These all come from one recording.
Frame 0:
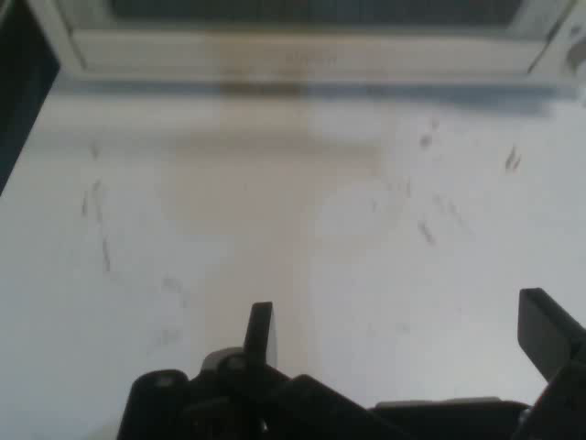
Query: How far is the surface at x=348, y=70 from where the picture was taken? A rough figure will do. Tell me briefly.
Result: Roughly 47 cm from the viewpoint.
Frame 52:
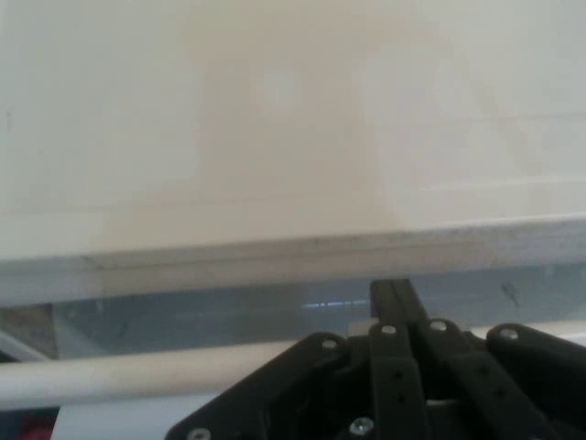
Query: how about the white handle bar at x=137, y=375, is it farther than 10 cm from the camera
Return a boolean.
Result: true
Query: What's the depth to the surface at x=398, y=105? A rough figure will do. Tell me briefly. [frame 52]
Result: Roughly 27 cm.
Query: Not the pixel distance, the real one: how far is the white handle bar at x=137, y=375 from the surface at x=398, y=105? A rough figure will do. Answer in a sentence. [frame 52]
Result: My estimate is 17 cm.
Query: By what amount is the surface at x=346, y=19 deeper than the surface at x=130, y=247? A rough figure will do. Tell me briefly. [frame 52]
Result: 6 cm behind.
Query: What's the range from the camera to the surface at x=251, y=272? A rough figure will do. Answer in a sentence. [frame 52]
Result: The surface at x=251, y=272 sits about 26 cm away.
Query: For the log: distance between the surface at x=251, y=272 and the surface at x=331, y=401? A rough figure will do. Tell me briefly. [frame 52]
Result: 13 cm or so.
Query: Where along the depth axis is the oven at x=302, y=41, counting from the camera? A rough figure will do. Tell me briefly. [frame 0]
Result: Maybe 45 cm.
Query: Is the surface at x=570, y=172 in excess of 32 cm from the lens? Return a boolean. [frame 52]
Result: false
